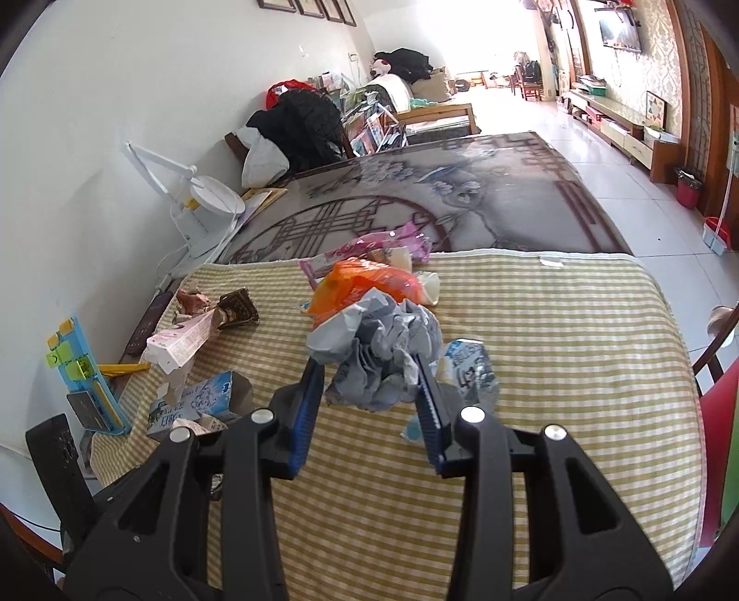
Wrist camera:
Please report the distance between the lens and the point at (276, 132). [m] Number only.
0.769
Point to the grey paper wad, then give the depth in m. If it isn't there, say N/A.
(379, 361), 0.109 m
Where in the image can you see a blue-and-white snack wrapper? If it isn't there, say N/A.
(471, 370)
